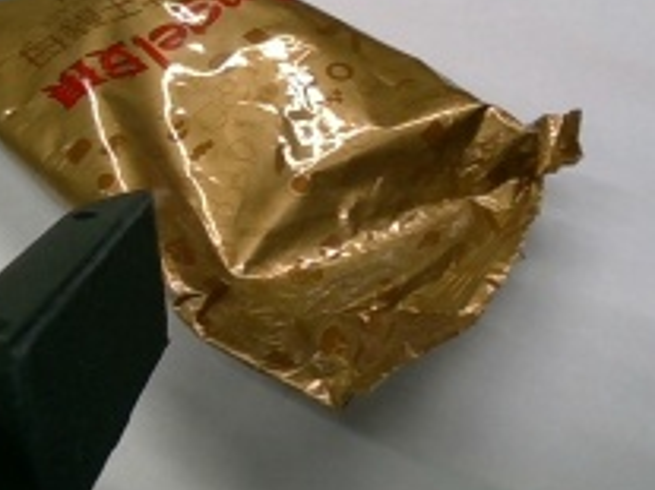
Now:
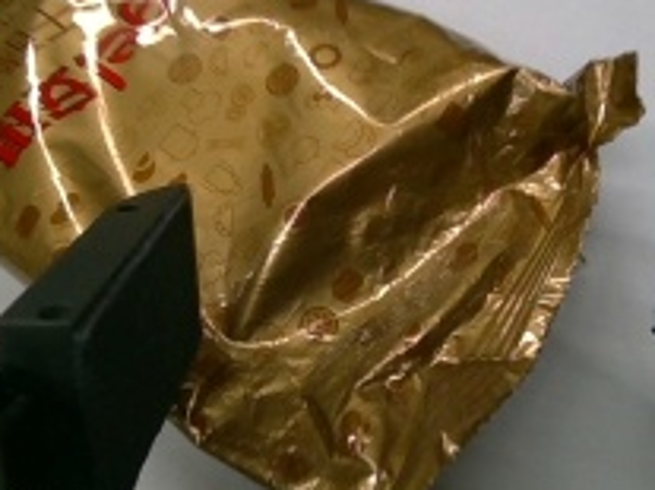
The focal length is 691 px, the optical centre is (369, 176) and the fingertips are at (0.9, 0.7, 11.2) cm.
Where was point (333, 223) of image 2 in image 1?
[328, 197]
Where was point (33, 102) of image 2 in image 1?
[94, 63]
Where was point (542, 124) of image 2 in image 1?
[503, 152]
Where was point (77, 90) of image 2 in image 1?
[131, 61]
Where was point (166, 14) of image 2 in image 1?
[212, 19]
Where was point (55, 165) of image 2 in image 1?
[107, 112]
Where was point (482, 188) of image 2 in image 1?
[449, 194]
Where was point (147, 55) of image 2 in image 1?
[193, 46]
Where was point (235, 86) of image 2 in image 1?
[263, 83]
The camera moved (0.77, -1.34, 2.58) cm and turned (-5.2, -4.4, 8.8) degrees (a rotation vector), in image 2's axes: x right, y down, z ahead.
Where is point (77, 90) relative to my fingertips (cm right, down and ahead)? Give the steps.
Same point in image 1: (131, 61)
Lens distortion: small
Without the rotation = (131, 61) rotated by (5.2, 4.4, -8.8) degrees = (166, 33)
Parallax in x = 166 − 77 = 89 px
Pixels from centre = 166 − 369 = -203 px
Depth = (focal length × move right − pixels from centre × move ahead) / parallax = (691 × 0.77 − (-203) × 2.58) / 89 = (532.07 − (-523.74)) / 89 = 1055.81 / 89 = 11.9 cm
Right of the camera = (x − centre x) × depth / focal length = (77 − 369) × 11.9 / 691 = -5.0 cm
Down from the camera = (y − centre y) × depth / focal length = (90 − 176) × 11.9 / 691 = -1.5 cm
From the fingertips = (right, down, depth) − fingertips = (-5.0, -1.5, 11.9) − (0.9, 0.7, 11.2) = (-5.9, -2.2, 0.7) cm
Between the fingers? no
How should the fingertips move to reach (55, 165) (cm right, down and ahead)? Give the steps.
Same point in image 1: (107, 112)
Lens distortion: small
Without the rotation = (107, 112) rotated by (5.2, 4.4, -8.8) degrees = (152, 87)
Parallax in x = 152 − 55 = 97 px
Pixels from centre = 152 − 369 = -217 px
Depth = (focal length × move right − pixels from centre × move ahead) / parallax = (691 × 0.77 − (-217) × 2.58) / 97 = (532.07 − (-559.86)) / 97 = 1091.93 / 97 = 11.3 cm
Right of the camera = (x − centre x) × depth / focal length = (55 − 369) × 11.3 / 691 = -5.1 cm
Down from the camera = (y − centre y) × depth / focal length = (165 − 176) × 11.3 / 691 = -0.2 cm
From the fingertips = (right, down, depth) − fingertips = (-5.1, -0.2, 11.3) − (0.9, 0.7, 11.2) = (-6.0, -0.9, 0.1) cm
Between the fingers? no
